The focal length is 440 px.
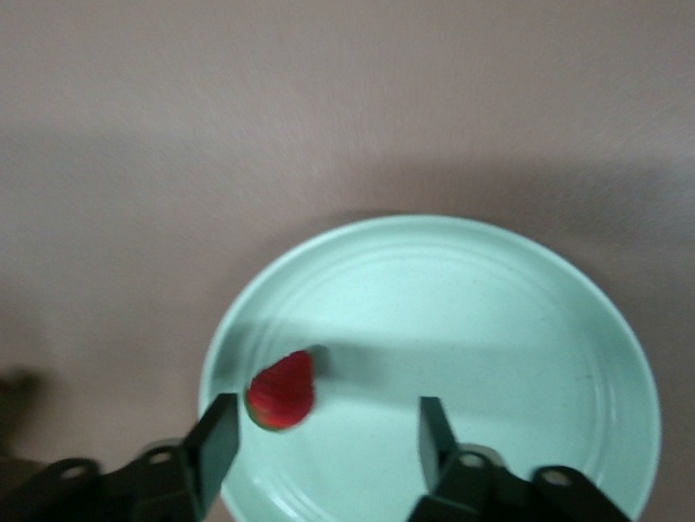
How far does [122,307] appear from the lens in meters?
0.230

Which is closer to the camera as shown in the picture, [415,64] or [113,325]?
[415,64]

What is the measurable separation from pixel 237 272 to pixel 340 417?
89 millimetres

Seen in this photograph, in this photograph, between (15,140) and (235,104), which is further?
(15,140)

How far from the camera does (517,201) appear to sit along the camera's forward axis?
189 millimetres

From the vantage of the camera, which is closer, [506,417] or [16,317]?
[506,417]

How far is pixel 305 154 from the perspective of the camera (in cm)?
19.9

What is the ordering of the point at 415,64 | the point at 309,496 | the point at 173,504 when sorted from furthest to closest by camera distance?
1. the point at 309,496
2. the point at 415,64
3. the point at 173,504

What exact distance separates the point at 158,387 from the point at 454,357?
15.9cm

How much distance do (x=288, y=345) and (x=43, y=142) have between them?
0.519 feet

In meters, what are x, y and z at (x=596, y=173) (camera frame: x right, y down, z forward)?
(0.106, -0.037, 0.182)

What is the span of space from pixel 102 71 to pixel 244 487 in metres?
0.212

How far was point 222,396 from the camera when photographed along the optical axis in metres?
0.151

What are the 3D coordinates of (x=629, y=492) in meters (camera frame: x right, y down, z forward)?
(0.122, 0.100, 0.184)

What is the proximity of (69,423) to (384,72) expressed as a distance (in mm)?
256

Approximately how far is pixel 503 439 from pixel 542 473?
111mm

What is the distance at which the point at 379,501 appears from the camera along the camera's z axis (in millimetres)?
223

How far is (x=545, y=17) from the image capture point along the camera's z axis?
0.174 metres

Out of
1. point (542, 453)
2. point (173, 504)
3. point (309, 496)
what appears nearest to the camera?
point (173, 504)

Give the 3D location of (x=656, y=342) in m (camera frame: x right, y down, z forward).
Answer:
(0.139, 0.037, 0.192)

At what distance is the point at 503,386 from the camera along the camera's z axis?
0.202 meters

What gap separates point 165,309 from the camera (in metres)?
0.227

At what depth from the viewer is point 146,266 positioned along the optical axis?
22.3cm
